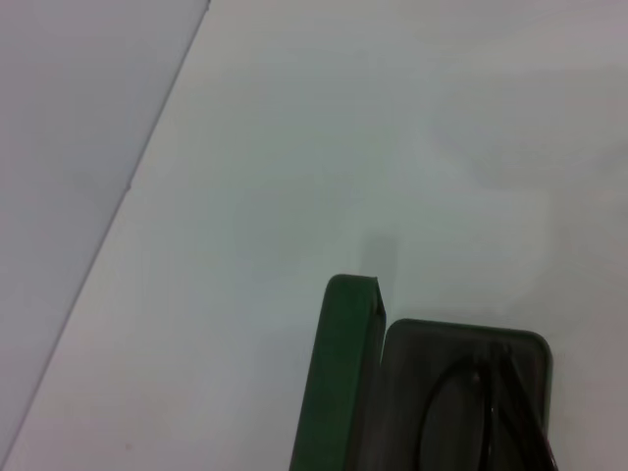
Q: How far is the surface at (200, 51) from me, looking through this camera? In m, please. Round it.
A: 0.39 meters
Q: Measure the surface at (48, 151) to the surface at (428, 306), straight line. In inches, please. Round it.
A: 8 inches
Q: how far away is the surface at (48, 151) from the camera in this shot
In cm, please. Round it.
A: 32 centimeters
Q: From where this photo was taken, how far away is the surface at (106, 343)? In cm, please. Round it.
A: 34 centimeters
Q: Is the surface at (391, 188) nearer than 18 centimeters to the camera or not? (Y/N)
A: N
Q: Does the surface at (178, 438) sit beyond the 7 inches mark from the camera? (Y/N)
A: Y
